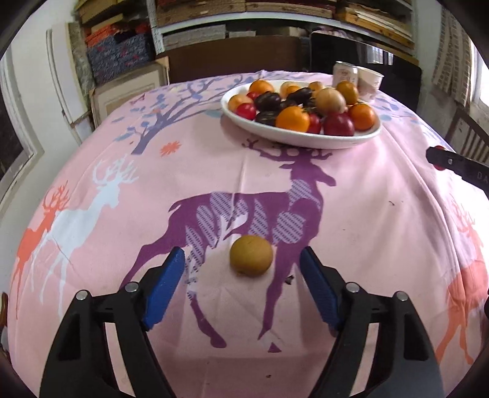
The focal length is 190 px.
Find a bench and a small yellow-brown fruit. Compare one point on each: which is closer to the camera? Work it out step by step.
Bench: at (367, 214), depth ~ 14.9 cm
Small yellow-brown fruit: at (251, 256), depth ~ 11.6 cm
Comparison: 11.6 < 14.9
Closer: small yellow-brown fruit
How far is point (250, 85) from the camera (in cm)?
29.5
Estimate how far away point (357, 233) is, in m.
0.139
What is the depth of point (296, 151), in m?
0.205
